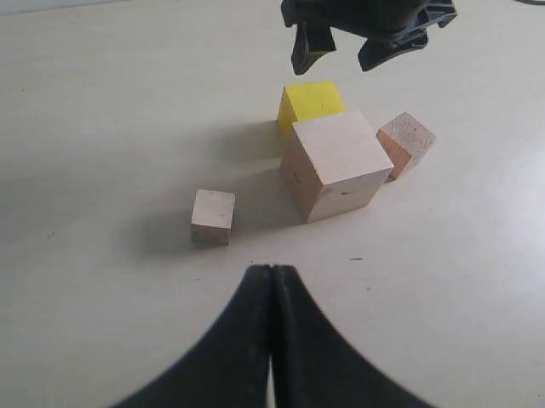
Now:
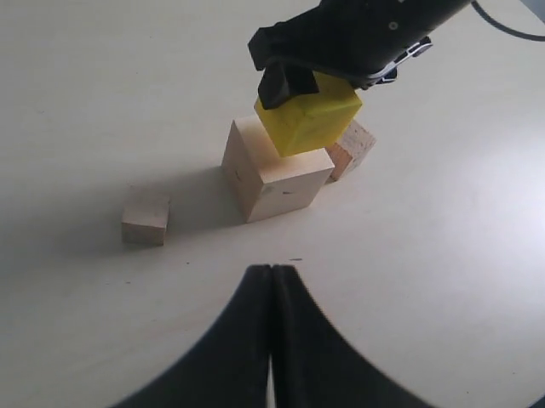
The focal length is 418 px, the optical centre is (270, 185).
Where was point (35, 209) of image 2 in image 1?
[114, 212]
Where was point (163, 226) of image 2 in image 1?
[228, 227]
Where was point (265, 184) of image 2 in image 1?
[324, 185]
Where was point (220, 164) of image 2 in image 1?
[278, 166]
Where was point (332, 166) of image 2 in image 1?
[391, 165]
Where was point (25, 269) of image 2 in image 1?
[108, 266]
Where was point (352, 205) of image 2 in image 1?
[413, 204]
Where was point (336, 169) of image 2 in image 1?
[395, 169]
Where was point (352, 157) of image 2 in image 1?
[411, 156]
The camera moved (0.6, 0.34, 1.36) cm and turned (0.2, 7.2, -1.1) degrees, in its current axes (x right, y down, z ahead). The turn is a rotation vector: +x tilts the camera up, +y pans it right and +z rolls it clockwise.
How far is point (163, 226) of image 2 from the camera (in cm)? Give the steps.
Match in image 1: (228, 227)
Lens distortion: small
With the camera's turn undone = (228, 227) rotated by (-0.2, -7.2, 1.1) degrees = (173, 228)
Parallax in x = 173 - 163 = 10 px
Pixels from centre = 173 - 270 = -97 px
Depth = (focal length · move right - pixels from centre · move ahead) / parallax = (418 · 0.6 - (-97) · 1.36) / 10 = (250.8 - (-131.92)) / 10 = 382.72 / 10 = 38.3 cm
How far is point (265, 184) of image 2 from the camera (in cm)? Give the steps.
Match in image 1: (324, 185)
Lens distortion: small
With the camera's turn undone = (324, 185) rotated by (-0.2, -7.2, 1.1) degrees = (271, 187)
Parallax in x = 271 - 265 = 6 px, too small to triangulate
Depth by eye ≈ 37.9 cm
